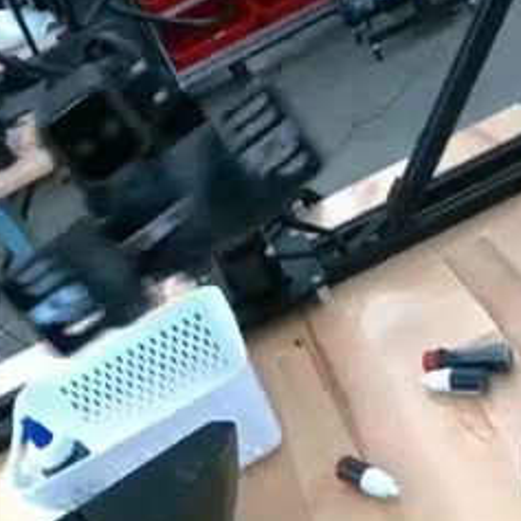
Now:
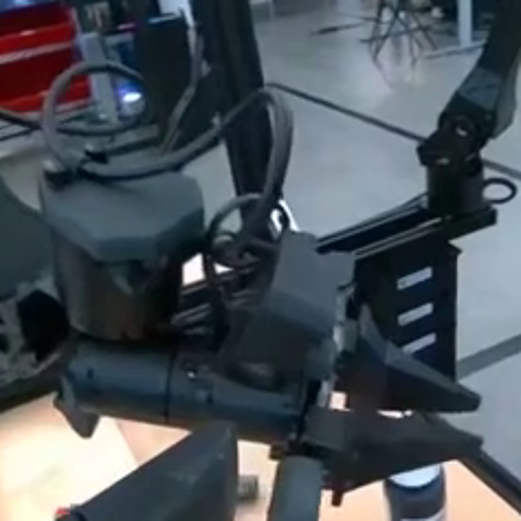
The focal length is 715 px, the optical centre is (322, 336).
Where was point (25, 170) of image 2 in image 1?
[289, 74]
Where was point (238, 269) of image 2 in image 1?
moved
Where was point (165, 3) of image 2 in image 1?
out of view
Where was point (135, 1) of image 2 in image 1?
out of view
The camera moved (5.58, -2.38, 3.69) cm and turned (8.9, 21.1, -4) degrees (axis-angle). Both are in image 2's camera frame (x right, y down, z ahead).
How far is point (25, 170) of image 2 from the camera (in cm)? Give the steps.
Same point in image 1: (289, 74)
Lens distortion: small
Corrected for the turn = (289, 74) rotated by (-8.9, -21.1, 4) degrees = (32, 168)
Disparity in x = 32 − 25 = 7 px, too small to triangulate
Estimated depth ≈ 393.5 cm
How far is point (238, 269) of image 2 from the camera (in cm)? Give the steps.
Same point in image 1: it moved, so can't triangulate
Estimated depth ≈ 32.9 cm
